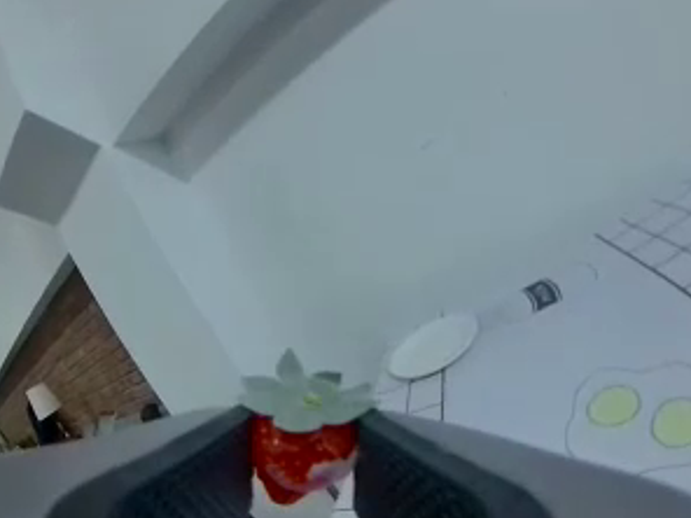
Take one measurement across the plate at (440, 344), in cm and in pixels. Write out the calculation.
Physical size ≈ 15.3 cm
Edges: (388, 370), (476, 326)
Size in the image = √((476 − 388)² + (370 − 326)²) = 98 px
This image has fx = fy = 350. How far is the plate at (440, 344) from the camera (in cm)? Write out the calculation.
Distance = focal length × physical size ÷ size in the image = 350 × 15.3 ÷ 98 = 54.6 cm
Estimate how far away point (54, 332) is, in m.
1.578
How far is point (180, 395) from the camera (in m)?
0.893
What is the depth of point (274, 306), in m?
0.908
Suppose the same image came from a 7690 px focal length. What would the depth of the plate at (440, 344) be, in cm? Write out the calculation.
Distance = focal length × physical size ÷ size in the image = 7690 × 15.3 ÷ 98 = 1200.6 cm
